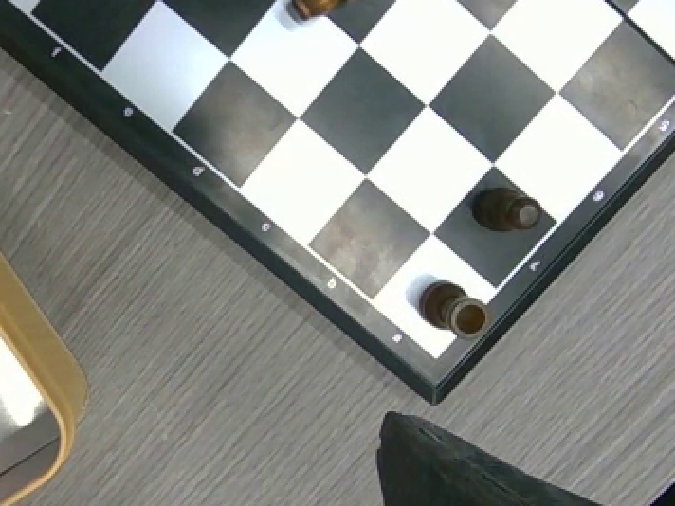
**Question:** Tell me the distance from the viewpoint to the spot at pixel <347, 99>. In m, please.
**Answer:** 0.299 m

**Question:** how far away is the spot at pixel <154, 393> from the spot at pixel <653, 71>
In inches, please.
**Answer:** 8.3 in

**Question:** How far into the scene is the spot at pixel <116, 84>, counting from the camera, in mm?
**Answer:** 283 mm

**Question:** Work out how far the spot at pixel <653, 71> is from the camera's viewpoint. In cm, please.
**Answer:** 31.7 cm

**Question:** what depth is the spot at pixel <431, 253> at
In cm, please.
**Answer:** 31.1 cm

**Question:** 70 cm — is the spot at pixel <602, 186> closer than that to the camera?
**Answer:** yes

